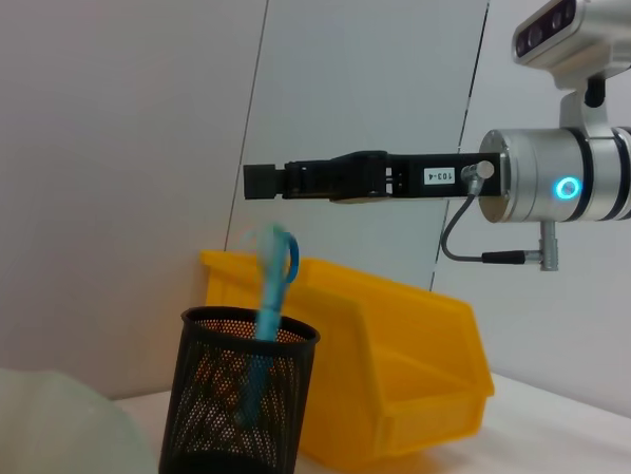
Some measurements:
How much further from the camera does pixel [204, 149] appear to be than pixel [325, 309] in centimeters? 8.8
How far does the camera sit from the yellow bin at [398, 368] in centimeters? 55.4
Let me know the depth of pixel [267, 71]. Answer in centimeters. 57.5
